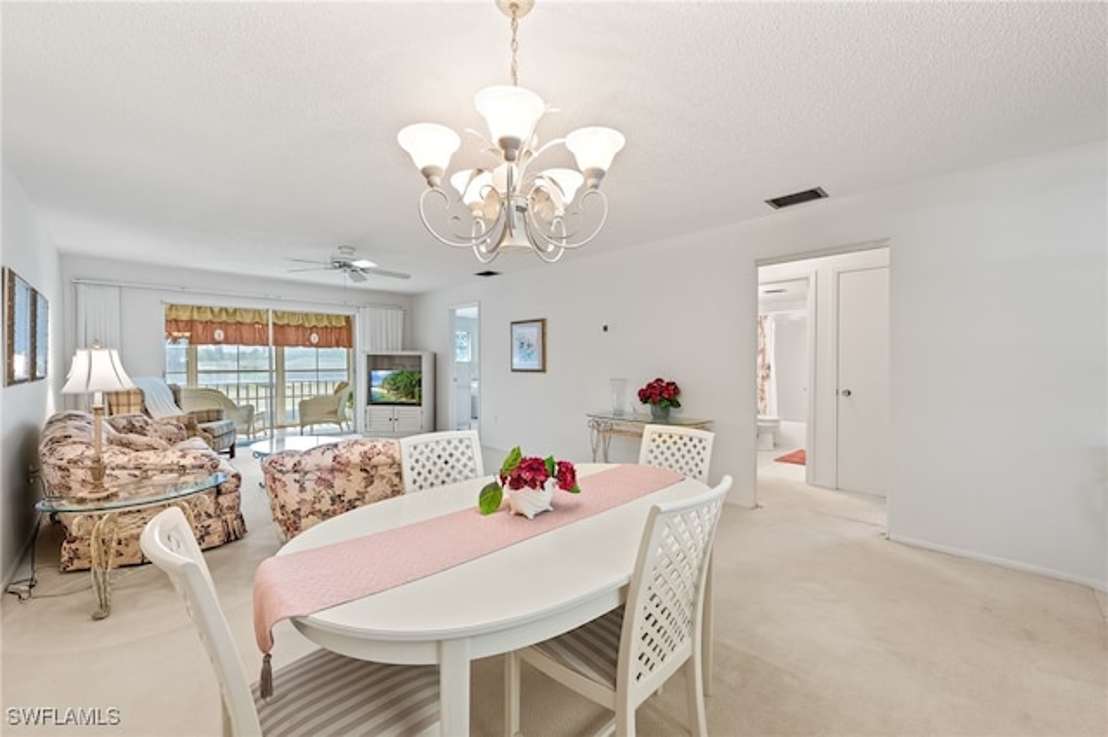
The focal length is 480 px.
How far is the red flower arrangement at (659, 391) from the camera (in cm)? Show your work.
Opposite edges: (637, 393), (681, 393)
Physical span ≈ 39.1 cm
Apparent span = 681 − 637 = 44 px
Distance = focal length × physical span ÷ apparent span = 480 × 39.1 ÷ 44 = 426.5 cm
